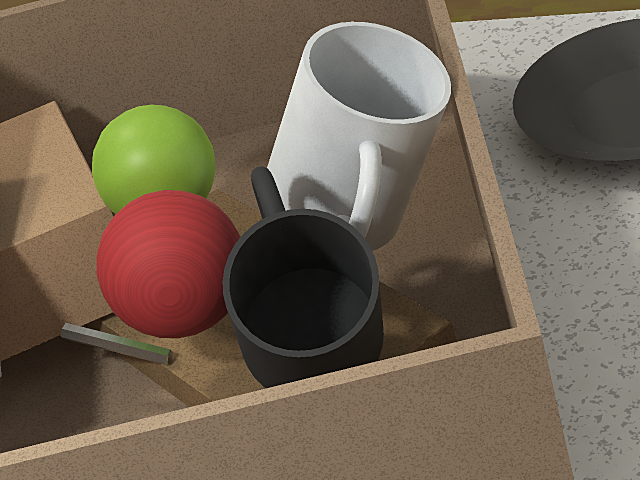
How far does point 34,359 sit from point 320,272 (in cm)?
19.3

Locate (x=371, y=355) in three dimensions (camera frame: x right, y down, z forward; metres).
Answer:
(0.024, 0.055, 0.889)

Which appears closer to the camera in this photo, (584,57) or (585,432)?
(585,432)

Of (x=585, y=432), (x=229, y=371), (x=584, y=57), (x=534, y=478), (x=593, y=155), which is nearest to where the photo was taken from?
(x=534, y=478)

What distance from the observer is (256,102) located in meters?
1.15

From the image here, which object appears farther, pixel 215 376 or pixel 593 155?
pixel 593 155

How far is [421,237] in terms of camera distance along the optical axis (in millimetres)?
1031

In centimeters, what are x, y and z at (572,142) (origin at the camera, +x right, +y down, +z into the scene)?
(14.1, -5.4, 105.2)

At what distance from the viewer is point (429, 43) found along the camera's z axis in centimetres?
113.4

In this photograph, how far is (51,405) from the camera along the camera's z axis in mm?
993

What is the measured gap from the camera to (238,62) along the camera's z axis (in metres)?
1.13

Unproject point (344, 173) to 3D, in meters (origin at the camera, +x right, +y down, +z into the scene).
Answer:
(0.012, -0.032, 0.911)

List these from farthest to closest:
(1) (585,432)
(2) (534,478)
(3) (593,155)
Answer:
(3) (593,155), (1) (585,432), (2) (534,478)

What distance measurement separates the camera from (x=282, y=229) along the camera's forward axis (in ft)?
2.86

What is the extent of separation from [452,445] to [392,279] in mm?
222

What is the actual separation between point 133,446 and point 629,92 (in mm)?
437

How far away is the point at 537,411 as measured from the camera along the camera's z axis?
78.9 centimetres

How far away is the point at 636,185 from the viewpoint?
3.367 feet

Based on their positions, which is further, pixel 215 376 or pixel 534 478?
pixel 215 376

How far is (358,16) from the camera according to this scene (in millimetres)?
1119

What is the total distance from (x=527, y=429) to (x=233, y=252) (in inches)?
6.22

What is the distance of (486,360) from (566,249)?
0.24 meters

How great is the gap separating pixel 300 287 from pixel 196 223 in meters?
0.07
